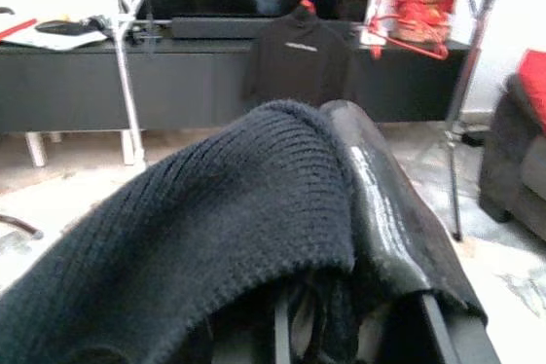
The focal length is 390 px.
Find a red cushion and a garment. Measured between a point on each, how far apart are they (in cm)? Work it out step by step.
Red cushion: at (543, 91), depth ≈ 110.4 cm
Garment: at (296, 39), depth ≈ 108.5 cm
Difference across the image ≈ 72.1 cm
Depth difference = 110.4 − 108.5 = 1.9 cm
Straight-line distance = √(difference across the image² + depth difference²) = √(72.1² + 1.9²) = 72.1 cm
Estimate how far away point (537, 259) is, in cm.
120.6
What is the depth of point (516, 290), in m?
1.092
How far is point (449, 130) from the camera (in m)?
1.281
